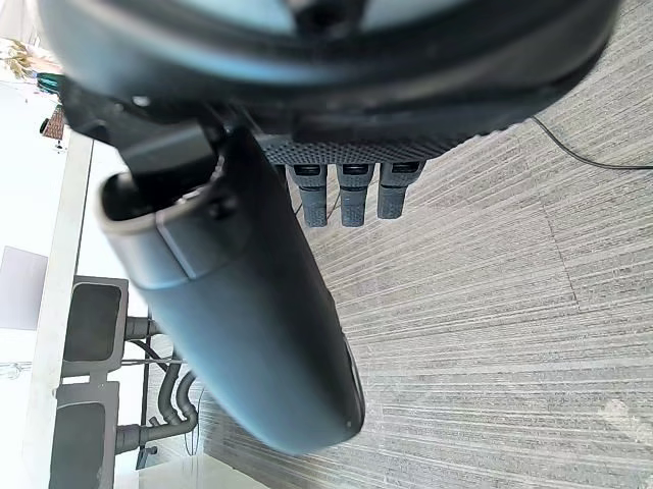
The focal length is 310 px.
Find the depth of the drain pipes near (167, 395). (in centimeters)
Approximately 110.1 cm

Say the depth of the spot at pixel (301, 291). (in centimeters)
Approximately 6.5 cm

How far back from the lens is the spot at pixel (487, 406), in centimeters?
Approximately 66.9 cm

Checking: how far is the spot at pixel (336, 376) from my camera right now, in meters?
Approximately 0.077 m

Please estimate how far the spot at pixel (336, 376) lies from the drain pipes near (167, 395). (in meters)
Approximately 1.277 m

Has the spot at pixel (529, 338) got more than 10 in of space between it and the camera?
Yes

